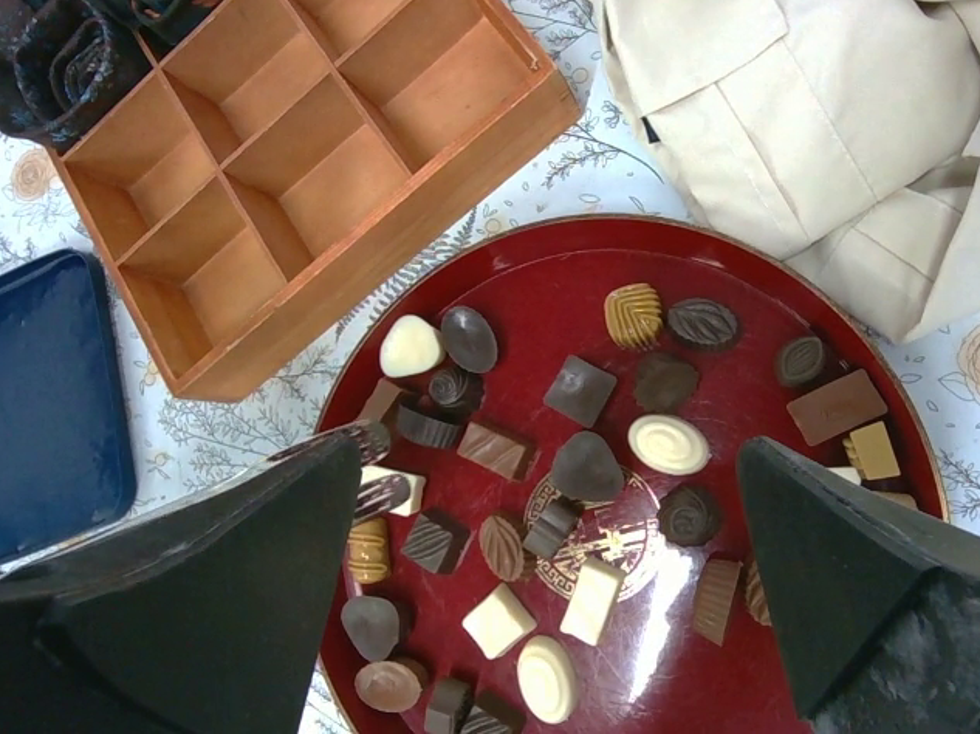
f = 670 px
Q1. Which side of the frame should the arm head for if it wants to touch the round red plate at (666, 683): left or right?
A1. right

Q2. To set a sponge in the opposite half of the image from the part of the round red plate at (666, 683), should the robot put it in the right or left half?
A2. left

